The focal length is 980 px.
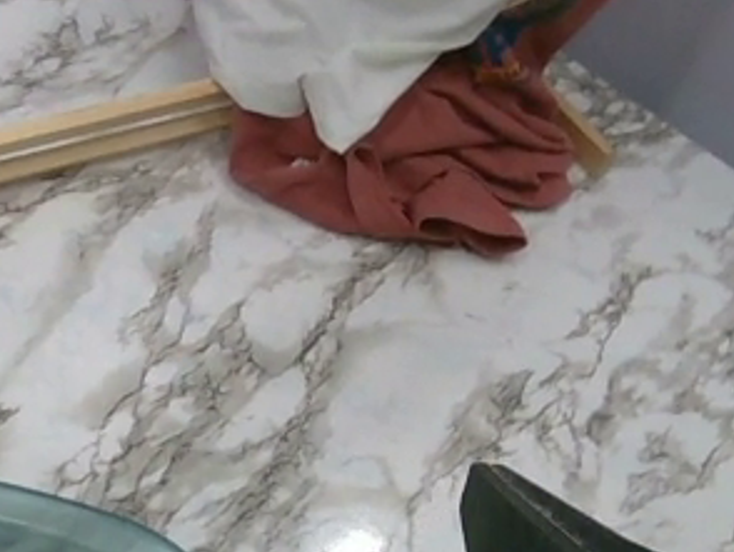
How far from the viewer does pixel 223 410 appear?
0.54m

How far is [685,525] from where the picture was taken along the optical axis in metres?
0.57

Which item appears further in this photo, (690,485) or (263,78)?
(263,78)

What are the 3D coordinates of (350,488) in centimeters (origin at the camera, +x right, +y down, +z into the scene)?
(-0.9, 11.5, 52.6)

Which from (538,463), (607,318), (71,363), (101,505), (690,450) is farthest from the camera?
(607,318)

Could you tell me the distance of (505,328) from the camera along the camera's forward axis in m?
0.63

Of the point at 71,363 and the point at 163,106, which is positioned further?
the point at 163,106

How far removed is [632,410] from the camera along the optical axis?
0.61m

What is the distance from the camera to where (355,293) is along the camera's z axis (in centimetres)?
61.9

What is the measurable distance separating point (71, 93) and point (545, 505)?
618 mm

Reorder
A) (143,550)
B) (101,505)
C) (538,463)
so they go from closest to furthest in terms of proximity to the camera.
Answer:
(143,550) < (101,505) < (538,463)

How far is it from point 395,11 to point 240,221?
16.3 centimetres

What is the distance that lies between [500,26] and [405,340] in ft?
0.73

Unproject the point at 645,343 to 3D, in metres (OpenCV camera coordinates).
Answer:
(0.176, 0.045, 0.656)

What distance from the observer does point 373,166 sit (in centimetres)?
65.9

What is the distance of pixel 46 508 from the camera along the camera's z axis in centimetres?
38.5

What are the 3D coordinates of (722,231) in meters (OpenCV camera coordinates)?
(0.254, -0.030, 0.752)

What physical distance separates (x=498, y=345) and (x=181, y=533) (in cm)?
23.9

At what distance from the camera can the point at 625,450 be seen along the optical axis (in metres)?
0.59

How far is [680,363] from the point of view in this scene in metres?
0.65

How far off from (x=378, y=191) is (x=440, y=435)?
17.6 cm

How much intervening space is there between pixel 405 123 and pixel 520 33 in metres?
0.10

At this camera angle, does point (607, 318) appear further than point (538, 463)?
Yes
